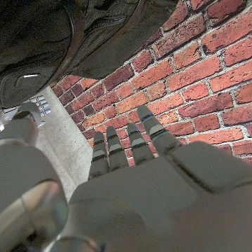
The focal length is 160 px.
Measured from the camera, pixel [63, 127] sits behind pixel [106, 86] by 245 mm.
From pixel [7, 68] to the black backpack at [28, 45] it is 53 mm.
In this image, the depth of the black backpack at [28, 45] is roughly 148 mm.
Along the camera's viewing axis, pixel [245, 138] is 689 mm out.
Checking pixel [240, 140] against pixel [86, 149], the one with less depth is pixel [240, 140].
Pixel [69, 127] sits 1111 mm from the camera.
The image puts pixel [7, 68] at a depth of 171 mm.
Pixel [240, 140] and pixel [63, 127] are 980 mm apart.
